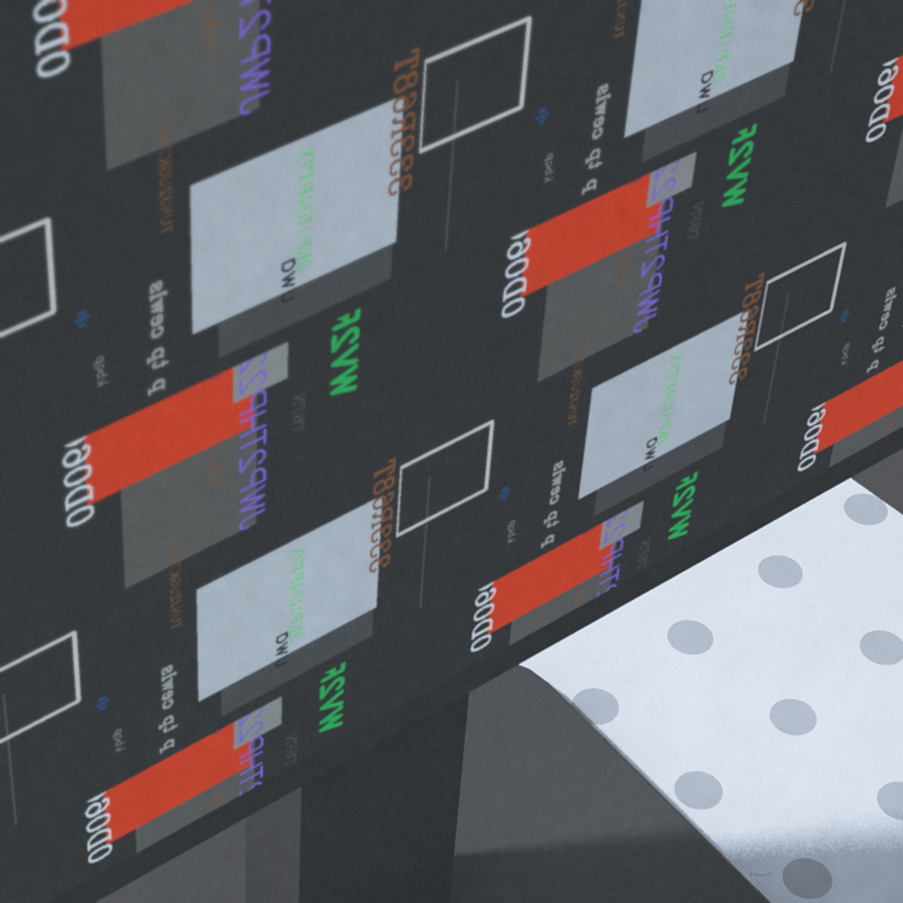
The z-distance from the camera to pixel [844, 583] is 90.8 centimeters.
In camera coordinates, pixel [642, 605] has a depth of 89.6 centimeters.
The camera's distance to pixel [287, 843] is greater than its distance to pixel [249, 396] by 15.2 centimeters.
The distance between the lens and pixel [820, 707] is 86.9 centimeters.
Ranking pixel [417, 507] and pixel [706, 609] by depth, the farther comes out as pixel [706, 609].
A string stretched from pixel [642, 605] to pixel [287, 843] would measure 21.5 centimeters.
